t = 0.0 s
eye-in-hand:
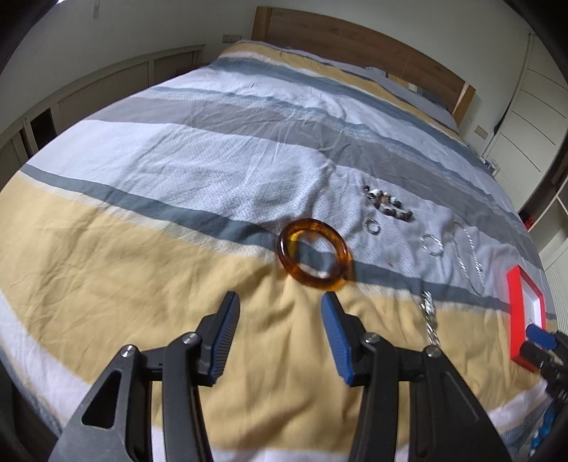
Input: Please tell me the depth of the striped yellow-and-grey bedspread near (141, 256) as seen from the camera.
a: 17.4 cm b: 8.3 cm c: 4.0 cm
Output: a
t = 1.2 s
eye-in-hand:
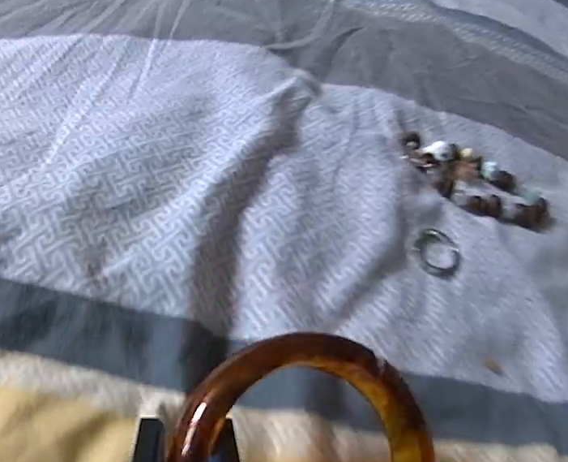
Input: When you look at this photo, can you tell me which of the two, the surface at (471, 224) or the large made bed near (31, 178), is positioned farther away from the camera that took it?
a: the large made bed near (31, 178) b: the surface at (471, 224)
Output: b
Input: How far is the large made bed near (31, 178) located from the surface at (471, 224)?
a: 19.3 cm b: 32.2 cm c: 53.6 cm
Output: a
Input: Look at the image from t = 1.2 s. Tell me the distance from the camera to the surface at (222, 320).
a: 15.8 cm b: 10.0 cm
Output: a
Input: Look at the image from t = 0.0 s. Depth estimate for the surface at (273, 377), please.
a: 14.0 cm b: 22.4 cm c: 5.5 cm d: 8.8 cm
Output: a
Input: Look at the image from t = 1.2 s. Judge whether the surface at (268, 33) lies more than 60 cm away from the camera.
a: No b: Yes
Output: a
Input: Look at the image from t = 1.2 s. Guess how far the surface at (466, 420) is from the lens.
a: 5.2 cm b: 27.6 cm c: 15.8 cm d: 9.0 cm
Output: c
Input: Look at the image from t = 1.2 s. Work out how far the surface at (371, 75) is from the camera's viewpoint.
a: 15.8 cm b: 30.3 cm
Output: b
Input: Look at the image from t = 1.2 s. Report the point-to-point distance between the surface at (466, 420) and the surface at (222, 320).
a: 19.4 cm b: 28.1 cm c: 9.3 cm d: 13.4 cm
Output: c
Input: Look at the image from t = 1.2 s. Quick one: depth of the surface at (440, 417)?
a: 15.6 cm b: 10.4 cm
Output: a
